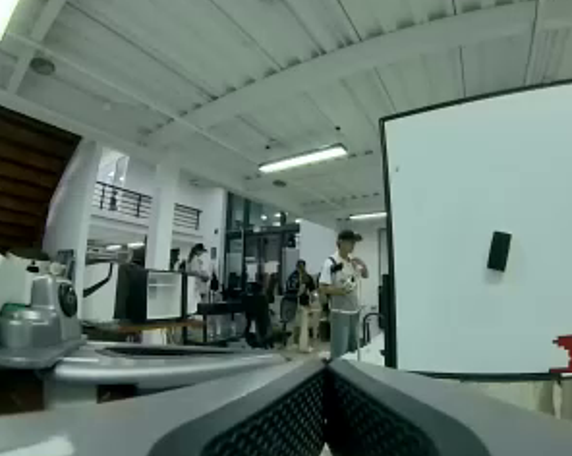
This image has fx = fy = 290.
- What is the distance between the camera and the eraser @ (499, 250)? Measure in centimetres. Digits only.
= 63.6
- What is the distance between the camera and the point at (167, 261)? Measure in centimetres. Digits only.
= 333.2
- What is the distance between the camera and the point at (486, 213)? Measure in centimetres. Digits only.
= 69.2
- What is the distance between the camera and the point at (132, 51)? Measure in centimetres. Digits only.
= 203.0
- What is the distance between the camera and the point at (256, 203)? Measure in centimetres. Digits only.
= 403.3
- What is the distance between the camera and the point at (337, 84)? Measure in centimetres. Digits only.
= 233.4
